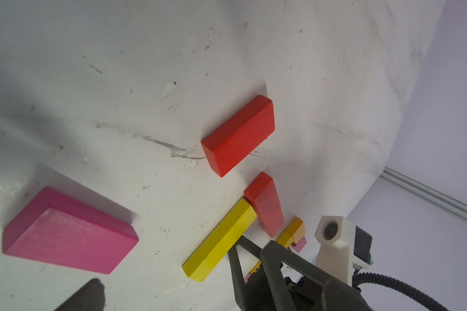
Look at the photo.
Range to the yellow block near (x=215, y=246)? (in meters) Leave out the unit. 0.214
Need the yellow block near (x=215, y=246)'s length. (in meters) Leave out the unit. 0.087
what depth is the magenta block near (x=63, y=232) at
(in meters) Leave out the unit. 0.107
